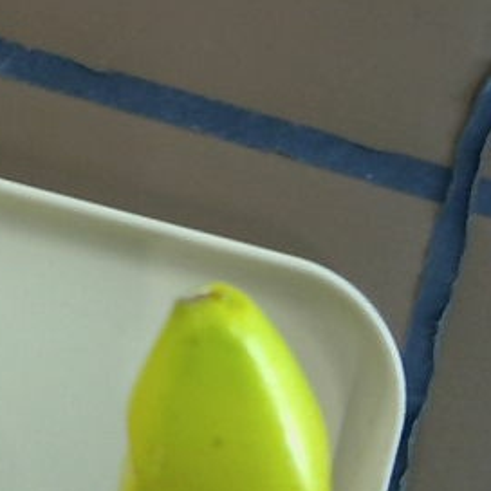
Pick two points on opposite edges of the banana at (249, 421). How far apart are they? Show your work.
True span ~ 3.1 cm
Edge pixels: (129, 421), (324, 421)
Span in the image = 324 - 129 = 195 px
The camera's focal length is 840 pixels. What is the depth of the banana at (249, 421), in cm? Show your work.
Distance from the camera = focal length * true span / span in the image = 840 * 3.1 / 195 = 13.4 cm
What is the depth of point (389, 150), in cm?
22.2
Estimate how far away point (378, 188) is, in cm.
22.1
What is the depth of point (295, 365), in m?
0.14
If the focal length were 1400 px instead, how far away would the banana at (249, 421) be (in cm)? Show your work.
Distance from the camera = focal length * true span / span in the image = 1400 * 3.1 / 195 = 22.3 cm
